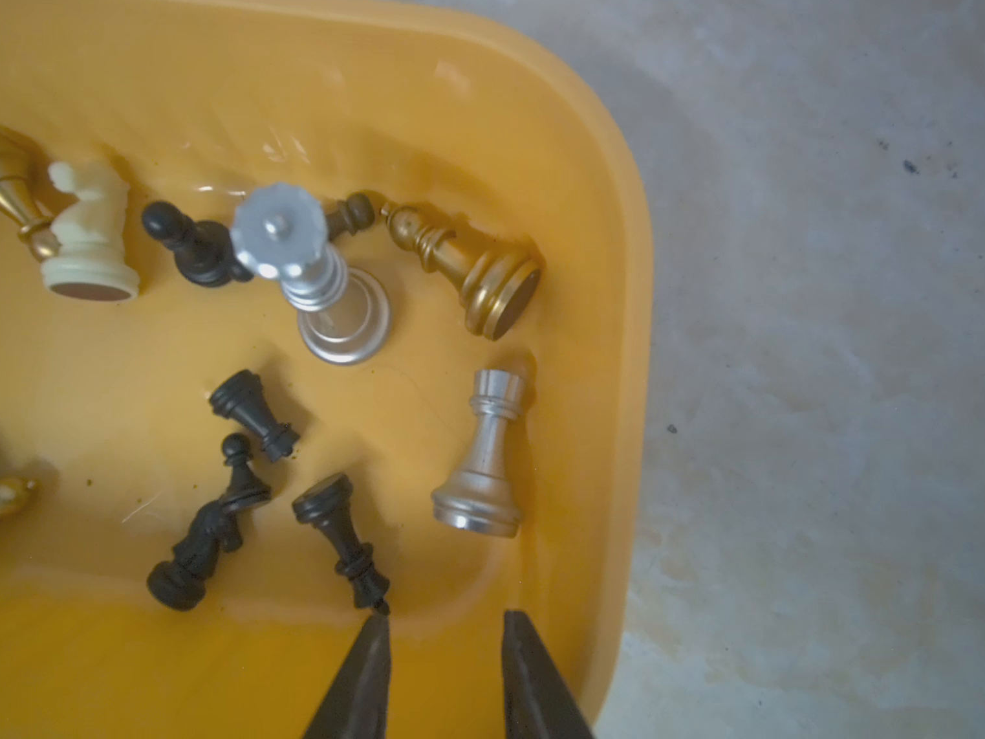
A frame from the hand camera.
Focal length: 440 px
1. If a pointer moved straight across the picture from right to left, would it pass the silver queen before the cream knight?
yes
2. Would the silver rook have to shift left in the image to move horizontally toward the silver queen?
yes
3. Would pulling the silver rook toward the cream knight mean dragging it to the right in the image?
no
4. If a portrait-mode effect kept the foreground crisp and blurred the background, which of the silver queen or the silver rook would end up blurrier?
the silver rook
